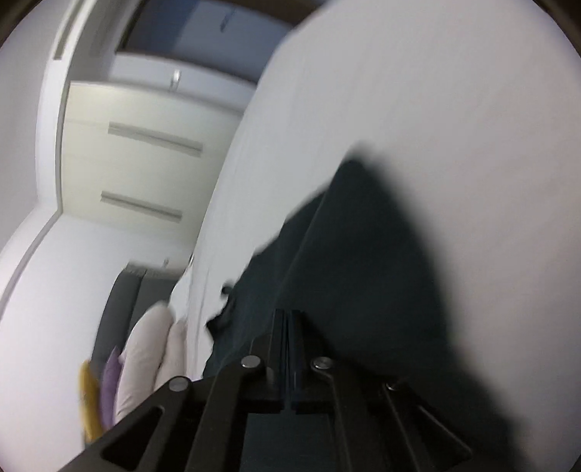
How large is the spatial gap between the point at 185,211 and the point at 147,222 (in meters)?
0.502

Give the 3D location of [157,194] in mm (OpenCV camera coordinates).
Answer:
(-1431, -465, 2267)

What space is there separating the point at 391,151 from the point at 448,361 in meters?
0.108

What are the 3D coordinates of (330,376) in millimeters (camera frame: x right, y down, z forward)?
(14, 48, 71)

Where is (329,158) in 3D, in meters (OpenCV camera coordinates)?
(0.031, -0.063, 0.185)

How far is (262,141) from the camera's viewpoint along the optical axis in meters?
0.467

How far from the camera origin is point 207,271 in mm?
721

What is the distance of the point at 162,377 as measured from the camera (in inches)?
30.52

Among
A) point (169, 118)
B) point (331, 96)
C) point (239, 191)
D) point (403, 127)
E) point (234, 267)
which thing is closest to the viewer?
point (403, 127)

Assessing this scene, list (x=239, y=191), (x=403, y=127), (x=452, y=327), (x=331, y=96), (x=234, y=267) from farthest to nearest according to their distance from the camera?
1. (x=239, y=191)
2. (x=234, y=267)
3. (x=331, y=96)
4. (x=403, y=127)
5. (x=452, y=327)

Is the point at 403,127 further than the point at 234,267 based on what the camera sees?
No

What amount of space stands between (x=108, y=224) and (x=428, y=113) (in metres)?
3.126

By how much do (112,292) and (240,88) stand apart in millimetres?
2431

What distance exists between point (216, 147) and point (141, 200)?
1030 mm

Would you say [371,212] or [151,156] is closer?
[371,212]

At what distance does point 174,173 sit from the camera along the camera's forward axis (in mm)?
2199

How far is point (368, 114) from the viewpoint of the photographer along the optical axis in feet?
0.485

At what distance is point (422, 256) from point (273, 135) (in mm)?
366

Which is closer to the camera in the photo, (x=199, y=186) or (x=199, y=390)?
(x=199, y=390)

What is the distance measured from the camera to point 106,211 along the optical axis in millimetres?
2160

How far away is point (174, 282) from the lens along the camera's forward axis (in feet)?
6.544

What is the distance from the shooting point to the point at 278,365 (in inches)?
3.21

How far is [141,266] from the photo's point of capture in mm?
2002
